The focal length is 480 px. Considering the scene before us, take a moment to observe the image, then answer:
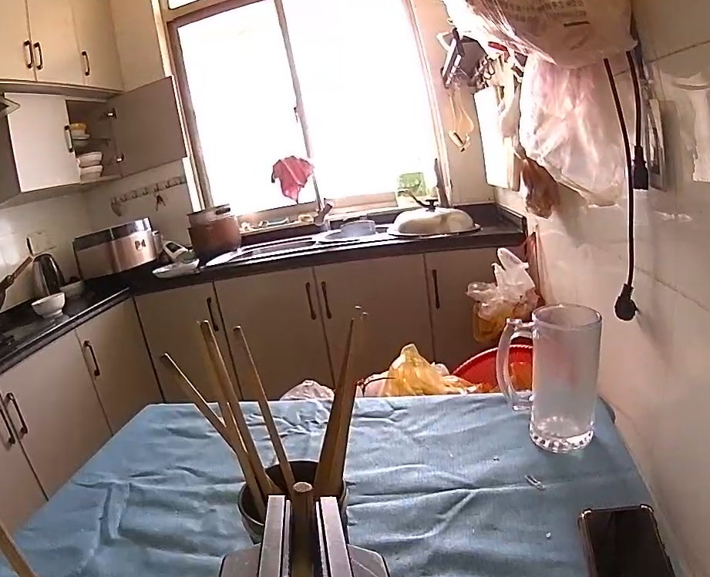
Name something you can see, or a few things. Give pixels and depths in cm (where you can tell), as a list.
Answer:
- blue cloth (426,503): 43.4 cm
- dark cup (247,509)
- glass mug (565,380)

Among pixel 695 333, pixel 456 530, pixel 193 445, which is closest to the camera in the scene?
pixel 456 530

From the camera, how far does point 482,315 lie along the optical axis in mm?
1333

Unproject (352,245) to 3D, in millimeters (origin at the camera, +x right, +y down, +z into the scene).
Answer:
(-6, -148, 1622)

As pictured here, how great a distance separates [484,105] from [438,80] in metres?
0.347

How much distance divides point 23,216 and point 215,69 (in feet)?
3.776

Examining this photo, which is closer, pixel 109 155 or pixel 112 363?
pixel 112 363

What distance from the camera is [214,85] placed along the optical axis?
2.138 m

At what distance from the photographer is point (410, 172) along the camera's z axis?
212.1 cm

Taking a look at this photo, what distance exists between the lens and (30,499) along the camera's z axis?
101.0cm

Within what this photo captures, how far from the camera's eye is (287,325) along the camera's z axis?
1.667 metres

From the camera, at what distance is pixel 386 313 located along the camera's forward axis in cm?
161.0

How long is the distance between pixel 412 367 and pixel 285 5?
1.907m

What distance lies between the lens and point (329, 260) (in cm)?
159.3

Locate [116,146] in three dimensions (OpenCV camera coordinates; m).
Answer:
(-1.162, -0.775, 2.117)

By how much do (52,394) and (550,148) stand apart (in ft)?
4.683

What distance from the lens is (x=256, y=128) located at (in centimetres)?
217.4

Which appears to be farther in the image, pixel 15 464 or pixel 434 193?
pixel 434 193
